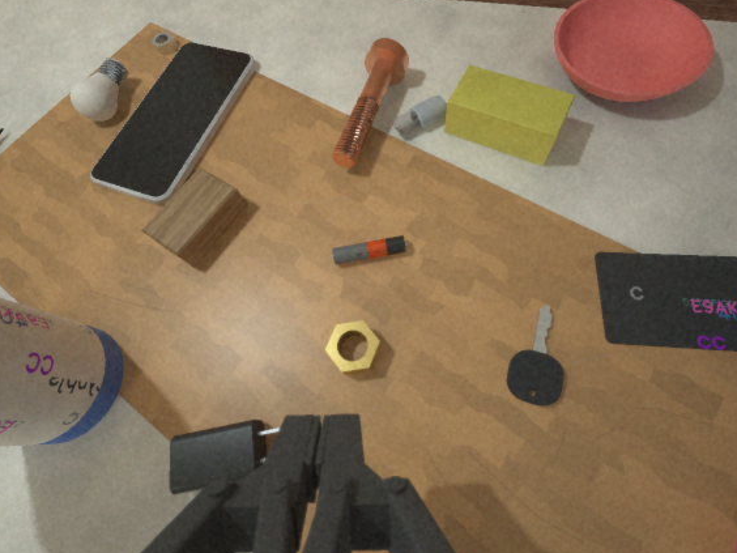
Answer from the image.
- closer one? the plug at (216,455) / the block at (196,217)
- the plug
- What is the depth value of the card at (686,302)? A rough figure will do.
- 21 centimetres
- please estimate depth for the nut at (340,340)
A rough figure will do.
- 21 centimetres
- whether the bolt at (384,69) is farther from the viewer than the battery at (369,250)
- yes
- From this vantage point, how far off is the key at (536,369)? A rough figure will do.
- 20 centimetres
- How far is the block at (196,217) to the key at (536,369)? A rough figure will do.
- 21 centimetres
